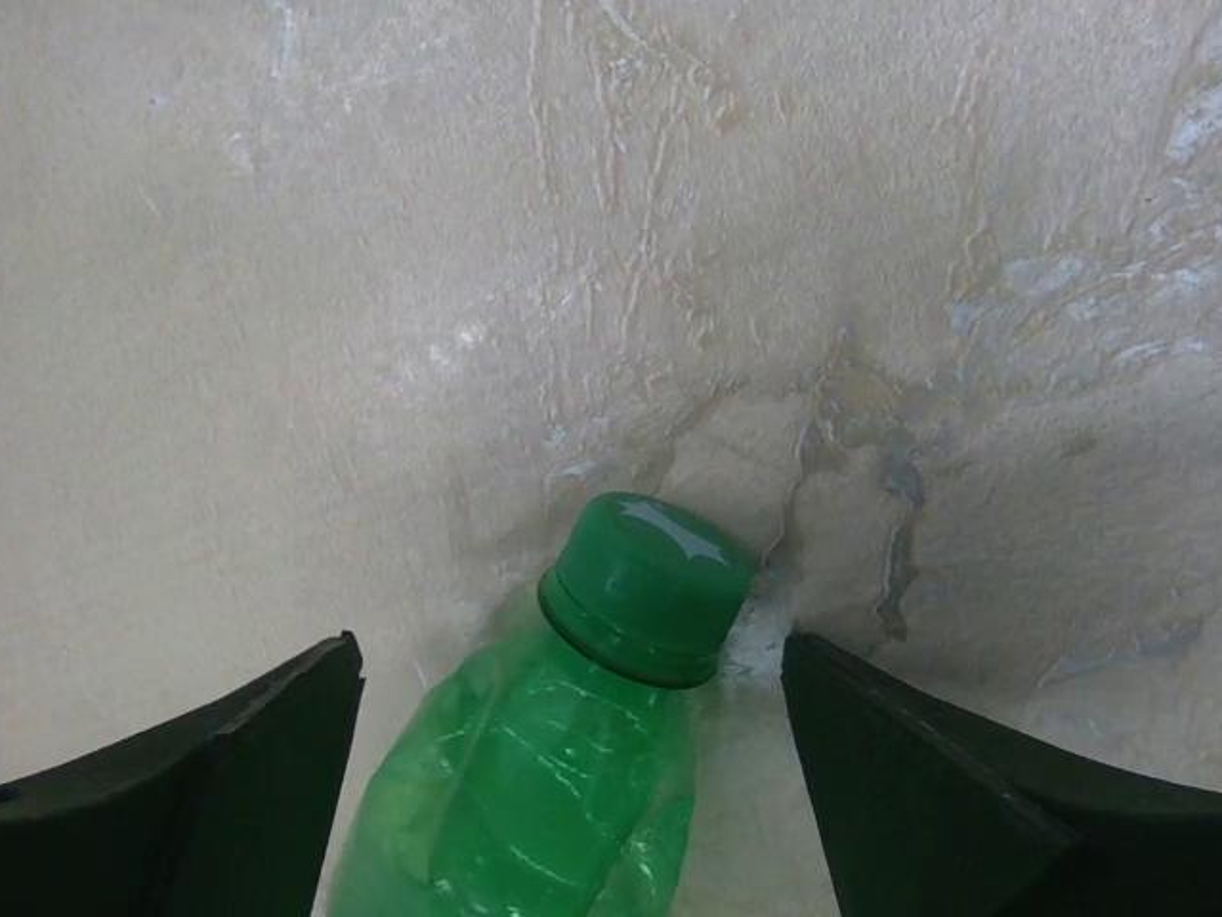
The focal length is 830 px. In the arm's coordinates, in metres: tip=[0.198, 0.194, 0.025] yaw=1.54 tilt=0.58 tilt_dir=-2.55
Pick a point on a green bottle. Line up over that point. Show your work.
Green bottle: at (527, 801)
Where the gripper would land: (572, 671)
Offset right in the image ≈ 0.000 m
Offset up in the image ≈ -0.012 m
Image right, in the arm's axes = (cos(yaw), sin(yaw)) = (cos(1.54), sin(1.54)) = (0.031, 1.000)
Image up, in the arm's axes = (-sin(yaw), cos(yaw)) = (-1.000, 0.031)
Move = offset right × image right + offset up × image up = 0.000 × (0.031, 1.000) + (-0.012) × (-1.000, 0.031) = (0.012, 0.000) m
Target = tip + move = (0.198, 0.194) + (0.012, 0.000) = (0.210, 0.194) m
Length of the move = √(0.012² + 0.000²) = 0.012 m
Lined up already (within 0.02 m)? 0.012 < 0.02, so yes
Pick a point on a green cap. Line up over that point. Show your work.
Green cap: at (646, 583)
Where the gripper would land: (572, 671)
Offset right in the image ≈ 0.014 m
Offset up in the image ≈ 0.020 m
Image right, in the arm's axes = (cos(yaw), sin(yaw)) = (cos(1.54), sin(1.54)) = (0.031, 1.000)
Image up, in the arm's axes = (-sin(yaw), cos(yaw)) = (-1.000, 0.031)
Move = offset right × image right + offset up × image up = 0.014 × (0.031, 1.000) + 0.020 × (-1.000, 0.031) = (-0.020, 0.015) m
Target = tip + move = (0.198, 0.194) + (-0.020, 0.015) = (0.178, 0.209) m
Length of the move = √((-0.020)² + 0.015²) = 0.025 m
Lined up already (within 0.02 m)? 0.025 ≥ 0.02, so no
